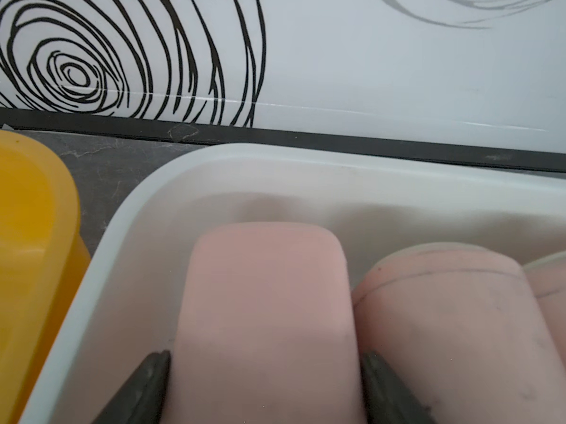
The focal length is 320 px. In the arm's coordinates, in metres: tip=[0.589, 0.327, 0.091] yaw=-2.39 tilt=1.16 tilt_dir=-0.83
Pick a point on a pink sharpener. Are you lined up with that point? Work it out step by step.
Pink sharpener: pixel (261, 287)
Where the gripper would land, going straight down: (264, 367)
Offset right in the picture ≈ -0.002 m
Offset up in the picture ≈ 0.014 m
Picture right, in the arm's axes = (cos(yaw), sin(yaw)) = (cos(-2.39), sin(-2.39)) = (-0.731, -0.683)
Picture up, in the arm's axes = (-sin(yaw), cos(yaw)) = (0.683, -0.731)
Move = offset right × picture right + offset up × picture up = -0.002 × (-0.731, -0.683) + 0.014 × (0.683, -0.731) = (0.011, -0.009) m
Goal = tip + move = (0.589, 0.327) + (0.011, -0.009) = (0.600, 0.318) m
Length of the move = √(0.011² + (-0.009)²) = 0.014 m
Lined up (within 0.02 m)? 0.014 < 0.02, so yes
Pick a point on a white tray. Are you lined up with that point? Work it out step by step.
White tray: pixel (122, 248)
Where the gripper would land, going straight down: (264, 367)
Offset right in the picture ≈ -0.051 m
Offset up in the picture ≈ 0.034 m
Picture right, in the arm's axes = (cos(yaw), sin(yaw)) = (cos(-2.39), sin(-2.39)) = (-0.731, -0.683)
Picture up, in the arm's axes = (-sin(yaw), cos(yaw)) = (0.683, -0.731)
Move = offset right × picture right + offset up × picture up = -0.051 × (-0.731, -0.683) + 0.034 × (0.683, -0.731) = (0.061, 0.010) m
Goal = tip + move = (0.589, 0.327) + (0.061, 0.010) = (0.650, 0.337) m
Length of the move = √(0.061² + 0.010²) = 0.062 m
Lined up (within 0.02 m)? 0.062 ≥ 0.02, so no
